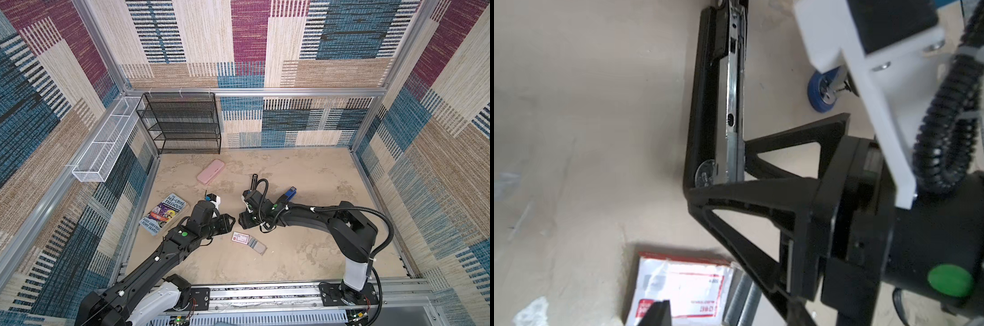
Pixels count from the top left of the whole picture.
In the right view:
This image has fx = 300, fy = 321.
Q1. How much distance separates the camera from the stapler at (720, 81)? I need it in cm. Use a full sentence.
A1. The range from the camera to the stapler at (720, 81) is 21.6 cm.

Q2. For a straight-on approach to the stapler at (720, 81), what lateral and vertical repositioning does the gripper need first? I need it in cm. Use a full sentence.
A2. Aiming the tool tip at the stapler at (720, 81) without moving forward requires 0.2 cm left and 3.0 cm up.

